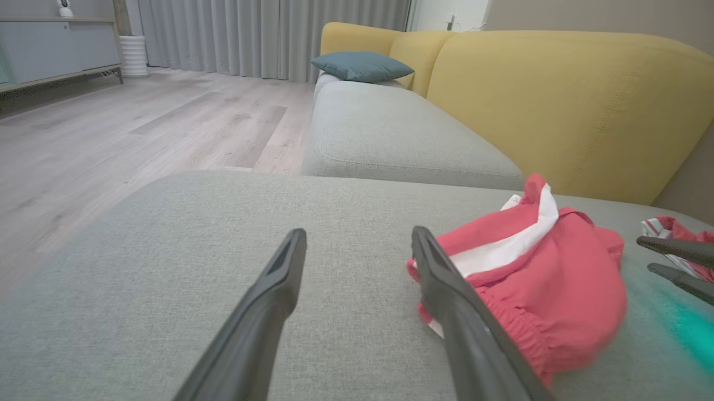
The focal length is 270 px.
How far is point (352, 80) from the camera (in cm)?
151.2
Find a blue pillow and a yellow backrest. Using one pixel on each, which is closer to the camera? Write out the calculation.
Blue pillow: pixel (370, 67), depth: about 154.8 cm
Yellow backrest: pixel (588, 102), depth: about 57.5 cm
Comparison: 57.5 < 154.8
Closer: yellow backrest
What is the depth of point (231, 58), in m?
3.19
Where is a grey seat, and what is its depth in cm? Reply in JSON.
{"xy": [112, 319], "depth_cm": 19.6}
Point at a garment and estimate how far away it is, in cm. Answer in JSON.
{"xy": [534, 257], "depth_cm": 25.5}
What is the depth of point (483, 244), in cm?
26.8
